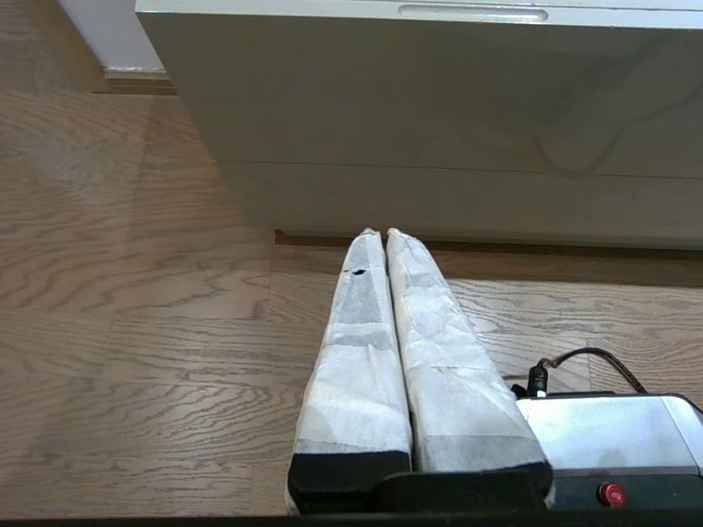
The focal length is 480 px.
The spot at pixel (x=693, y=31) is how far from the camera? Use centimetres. Approximately 39.5 cm
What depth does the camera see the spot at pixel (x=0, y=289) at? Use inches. Approximately 36.7 in
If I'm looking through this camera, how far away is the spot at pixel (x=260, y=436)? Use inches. Approximately 33.8 in
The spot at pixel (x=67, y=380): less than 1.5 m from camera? Yes
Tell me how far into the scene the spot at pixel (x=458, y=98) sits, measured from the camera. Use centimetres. Approximately 48.9 cm
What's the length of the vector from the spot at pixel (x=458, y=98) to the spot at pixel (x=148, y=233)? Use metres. Approximately 0.724 m
